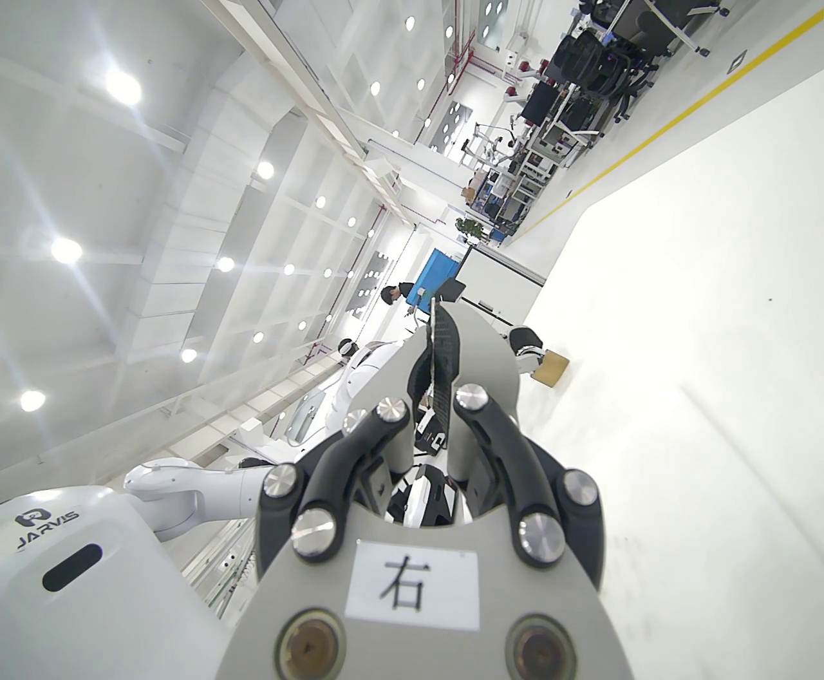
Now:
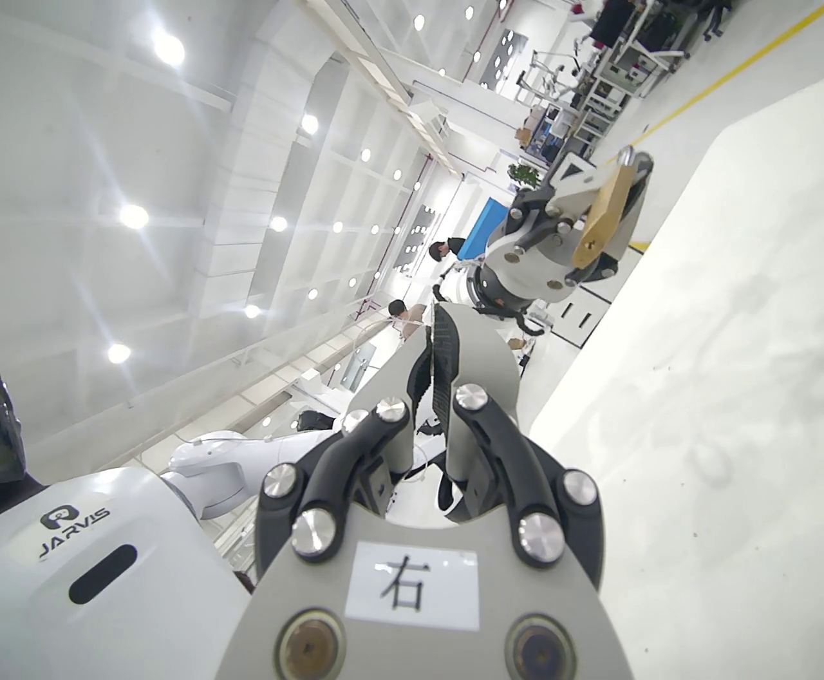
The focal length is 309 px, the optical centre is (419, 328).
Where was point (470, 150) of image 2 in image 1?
[422, 203]
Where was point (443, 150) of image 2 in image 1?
[396, 202]
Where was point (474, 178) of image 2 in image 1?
[425, 228]
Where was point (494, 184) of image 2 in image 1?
[444, 234]
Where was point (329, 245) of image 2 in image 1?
[279, 287]
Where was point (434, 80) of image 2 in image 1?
[388, 140]
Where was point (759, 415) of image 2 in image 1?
[574, 400]
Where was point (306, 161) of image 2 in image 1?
[259, 205]
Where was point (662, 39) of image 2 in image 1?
[581, 120]
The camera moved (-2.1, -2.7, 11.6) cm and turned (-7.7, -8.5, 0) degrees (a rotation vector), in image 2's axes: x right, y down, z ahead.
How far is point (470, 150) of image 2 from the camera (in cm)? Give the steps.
Match in image 1: (422, 203)
Lens distortion: small
With the camera's turn undone = (422, 203) rotated by (7.7, 8.5, 0) degrees = (470, 149)
Disparity in y = 149 - 150 = -1 px, too small to triangulate
Depth by eye ~ 568.8 cm
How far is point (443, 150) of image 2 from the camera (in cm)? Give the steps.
Match in image 1: (396, 202)
Lens distortion: small
With the camera's turn undone = (396, 202) rotated by (7.7, 8.5, 0) degrees = (442, 150)
Disparity in x = 442 - 443 = -1 px, too small to triangulate
Depth by eye ~ 546.4 cm
